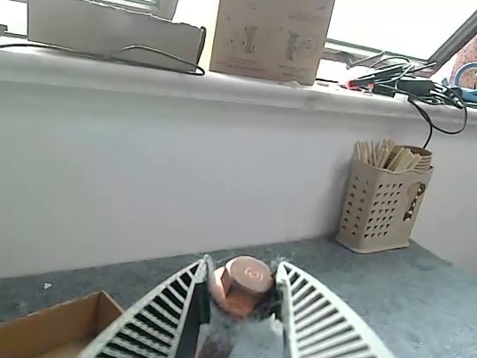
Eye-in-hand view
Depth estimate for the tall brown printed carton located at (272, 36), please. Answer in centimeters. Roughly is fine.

58 centimeters.

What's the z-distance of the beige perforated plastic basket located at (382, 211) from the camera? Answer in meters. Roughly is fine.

0.71 meters.

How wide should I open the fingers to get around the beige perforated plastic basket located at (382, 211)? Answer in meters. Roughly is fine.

0.14 meters.

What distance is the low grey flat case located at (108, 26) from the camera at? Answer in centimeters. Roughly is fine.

43 centimeters.

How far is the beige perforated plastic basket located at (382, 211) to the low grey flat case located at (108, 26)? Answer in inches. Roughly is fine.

20 inches.

